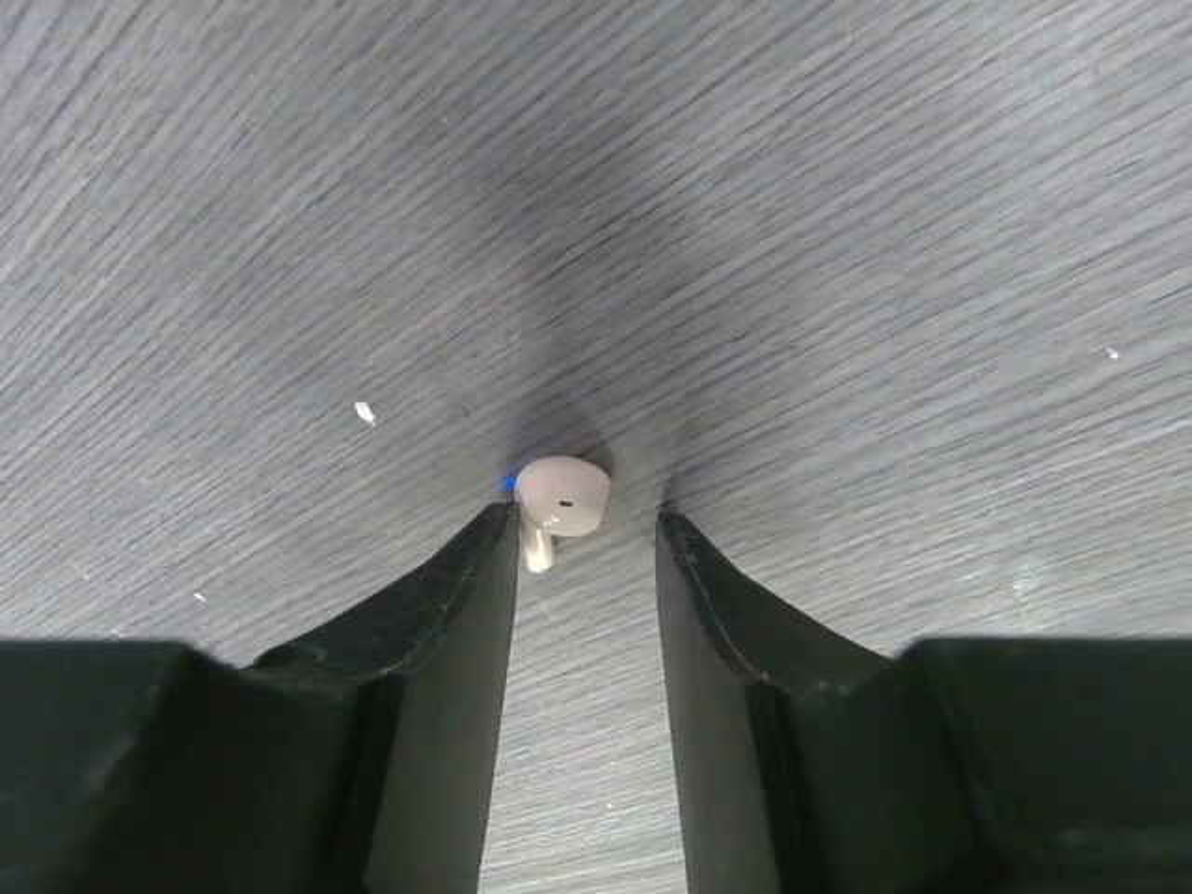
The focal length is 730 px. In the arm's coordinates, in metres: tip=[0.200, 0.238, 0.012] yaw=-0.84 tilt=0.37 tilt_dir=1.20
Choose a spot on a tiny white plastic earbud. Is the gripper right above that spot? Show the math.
Tiny white plastic earbud: at (561, 492)
Spot straight below the gripper: (585, 533)
Offset right in the picture ≈ -0.005 m
Offset up in the picture ≈ 0.010 m
Picture right, in the arm's axes = (cos(yaw), sin(yaw)) = (cos(-0.84), sin(-0.84)) = (0.667, -0.745)
Picture up, in the arm's axes = (-sin(yaw), cos(yaw)) = (0.745, 0.667)
Move = offset right · picture right + offset up · picture up = -0.005 · (0.667, -0.745) + 0.010 · (0.745, 0.667) = (0.004, 0.010) m
New position = tip + move = (0.200, 0.238) + (0.004, 0.010) = (0.204, 0.248) m
Length of the move = √(0.004² + 0.010²) = 0.011 m
Lined up (within 0.02 m)? 0.011 < 0.02, so yes
